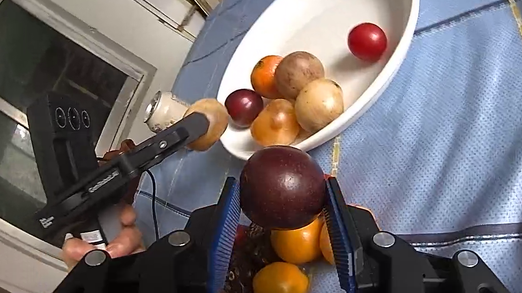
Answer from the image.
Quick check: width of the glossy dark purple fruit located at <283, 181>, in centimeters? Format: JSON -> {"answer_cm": 3.5}
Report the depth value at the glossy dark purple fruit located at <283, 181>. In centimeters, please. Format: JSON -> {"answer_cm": 10.7}
